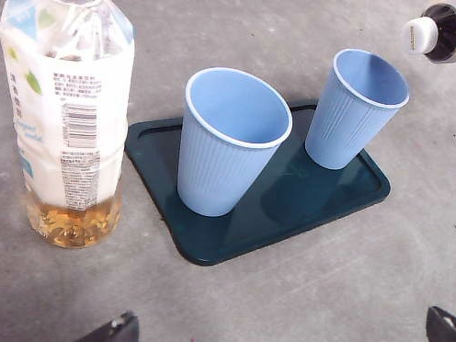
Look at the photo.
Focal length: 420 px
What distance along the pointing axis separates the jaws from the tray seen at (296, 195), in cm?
Approx. 31.5 cm.
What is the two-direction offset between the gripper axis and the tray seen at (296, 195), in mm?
The sideways and vertical offset from the gripper's axis to the tray seen at (296, 195) is 13 mm right and 57 mm down.
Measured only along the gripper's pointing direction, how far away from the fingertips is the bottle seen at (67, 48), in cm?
That'd be 10.8 cm.
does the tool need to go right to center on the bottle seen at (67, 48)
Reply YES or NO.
NO
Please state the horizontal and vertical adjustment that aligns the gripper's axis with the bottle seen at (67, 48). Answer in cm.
Move the gripper 10.2 cm left and 7.8 cm up.
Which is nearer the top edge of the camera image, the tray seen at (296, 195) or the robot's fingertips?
The tray seen at (296, 195) is closer to the top edge than the robot's fingertips.
